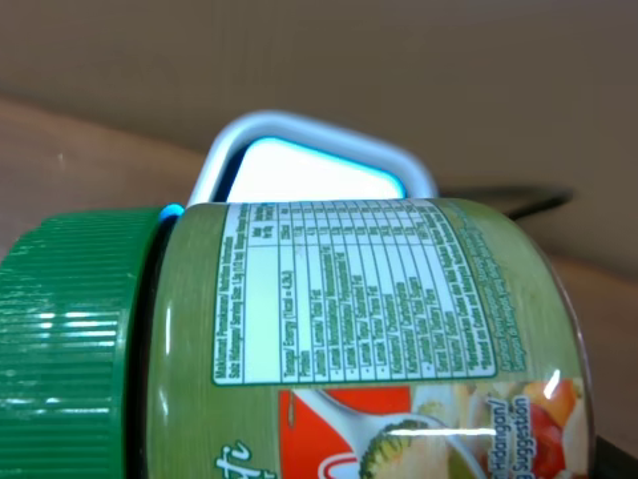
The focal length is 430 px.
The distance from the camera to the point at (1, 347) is 0.06 m.
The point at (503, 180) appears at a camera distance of 0.24 m.
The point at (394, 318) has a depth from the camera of 0.06 m.
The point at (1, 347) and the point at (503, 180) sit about 0.24 m from each other.
